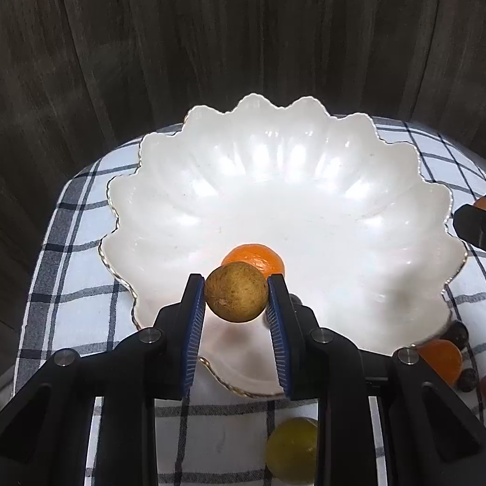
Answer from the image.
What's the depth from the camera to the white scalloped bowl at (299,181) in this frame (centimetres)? ~29.6 centimetres.
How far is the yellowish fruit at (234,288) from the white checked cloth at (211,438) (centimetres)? ~13.4 centimetres.
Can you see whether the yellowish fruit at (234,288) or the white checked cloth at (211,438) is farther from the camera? The white checked cloth.
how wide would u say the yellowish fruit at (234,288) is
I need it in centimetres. ~2.5 centimetres.
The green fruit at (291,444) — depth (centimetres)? ~11.5 centimetres.
